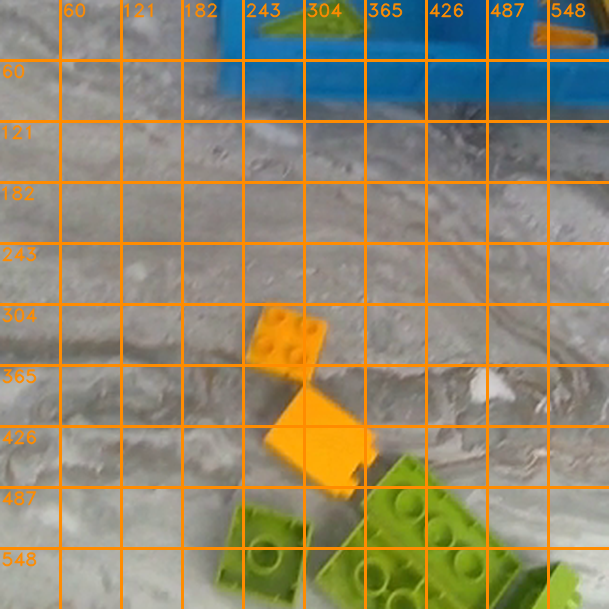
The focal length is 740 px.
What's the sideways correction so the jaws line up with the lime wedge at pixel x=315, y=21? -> 1.0 cm to the right
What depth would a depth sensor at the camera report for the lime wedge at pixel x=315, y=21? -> around 45.1 cm
